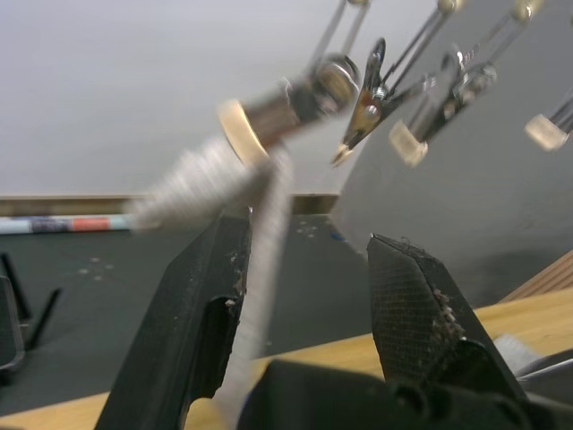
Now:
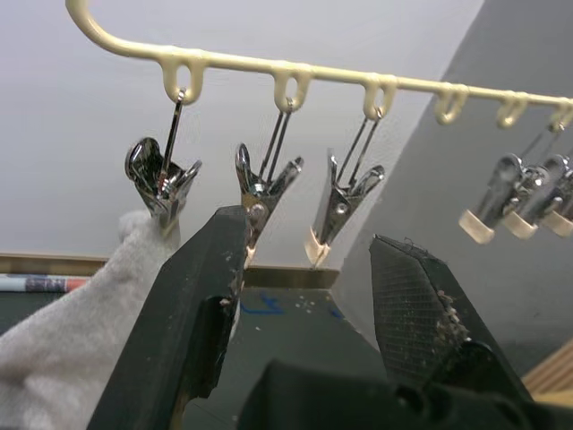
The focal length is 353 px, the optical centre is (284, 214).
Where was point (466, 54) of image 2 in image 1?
out of view
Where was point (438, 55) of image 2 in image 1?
out of view
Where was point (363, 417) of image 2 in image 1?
on the gripper
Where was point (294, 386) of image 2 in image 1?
on the gripper
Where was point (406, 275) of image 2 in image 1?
on the gripper
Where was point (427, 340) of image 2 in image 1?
on the gripper
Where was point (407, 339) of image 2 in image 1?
on the gripper
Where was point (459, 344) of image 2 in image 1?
on the gripper
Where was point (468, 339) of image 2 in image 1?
on the gripper
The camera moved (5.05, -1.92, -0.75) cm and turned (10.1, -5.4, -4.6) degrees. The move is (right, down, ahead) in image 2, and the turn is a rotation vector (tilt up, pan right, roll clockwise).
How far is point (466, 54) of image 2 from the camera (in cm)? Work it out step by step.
Match in image 1: out of view, so can't triangulate
Depth by eye ~ 81.2 cm
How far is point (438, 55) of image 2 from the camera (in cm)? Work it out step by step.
Match in image 1: out of view, so can't triangulate
Depth by eye ~ 79.8 cm
